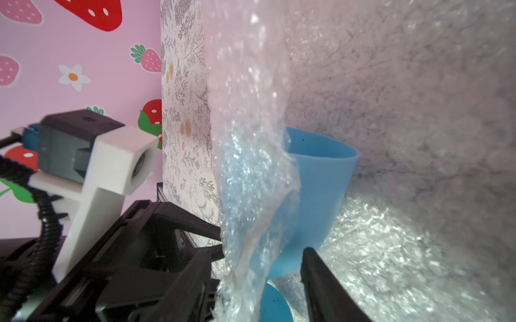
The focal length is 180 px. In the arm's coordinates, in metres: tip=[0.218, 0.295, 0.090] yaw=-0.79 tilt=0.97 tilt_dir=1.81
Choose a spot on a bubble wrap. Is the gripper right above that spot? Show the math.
Bubble wrap: at (405, 82)
Where the gripper would land: (334, 225)
Offset right in the image ≈ 0.044 m
Offset up in the image ≈ 0.093 m
Image right, in the arm's axes = (cos(yaw), sin(yaw)) = (cos(-0.79), sin(-0.79)) = (0.704, -0.710)
Image up, in the arm's axes = (-sin(yaw), cos(yaw)) = (0.710, 0.704)
Move = offset right × image right + offset up × image up = 0.044 × (0.704, -0.710) + 0.093 × (0.710, 0.704) = (0.097, 0.034) m
Goal = tip + move = (0.218, 0.295) + (0.097, 0.034) = (0.315, 0.329) m
Length of the move = √(0.097² + 0.034²) = 0.103 m
Lined up (within 0.02 m)? 0.103 ≥ 0.02, so no
